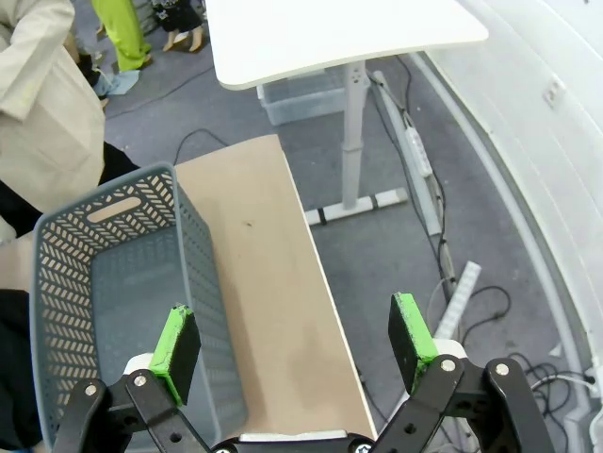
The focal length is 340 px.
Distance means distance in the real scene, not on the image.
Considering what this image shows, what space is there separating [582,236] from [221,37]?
132.9 centimetres

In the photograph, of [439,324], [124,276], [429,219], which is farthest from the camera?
[429,219]

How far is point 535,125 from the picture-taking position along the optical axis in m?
1.06

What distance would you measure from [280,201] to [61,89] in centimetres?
53.8

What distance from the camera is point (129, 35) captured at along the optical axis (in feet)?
5.86

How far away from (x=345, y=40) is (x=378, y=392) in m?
1.13

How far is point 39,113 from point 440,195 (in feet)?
4.75

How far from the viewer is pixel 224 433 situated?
0.850 ft

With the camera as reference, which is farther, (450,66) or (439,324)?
(450,66)

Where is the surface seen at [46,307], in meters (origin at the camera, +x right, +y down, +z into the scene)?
(-0.310, 0.090, 0.330)

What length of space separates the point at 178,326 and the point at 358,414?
0.994 ft

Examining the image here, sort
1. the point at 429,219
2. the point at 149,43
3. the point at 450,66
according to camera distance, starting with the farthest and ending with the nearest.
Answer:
the point at 149,43, the point at 450,66, the point at 429,219

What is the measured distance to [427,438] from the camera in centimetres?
6.6

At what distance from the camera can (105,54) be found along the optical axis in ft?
7.12

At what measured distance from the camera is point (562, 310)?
3.681 ft

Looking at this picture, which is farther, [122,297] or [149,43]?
[149,43]

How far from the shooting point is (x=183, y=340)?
0.11m

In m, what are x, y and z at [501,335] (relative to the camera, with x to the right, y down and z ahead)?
(0.795, 0.404, 1.160)

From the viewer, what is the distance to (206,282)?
14.44 inches

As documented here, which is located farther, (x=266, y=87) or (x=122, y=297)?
(x=266, y=87)

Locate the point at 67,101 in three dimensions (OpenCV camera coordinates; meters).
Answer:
(-0.491, -0.277, 0.564)

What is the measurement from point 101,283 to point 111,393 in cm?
42.9

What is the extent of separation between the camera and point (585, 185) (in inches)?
34.82
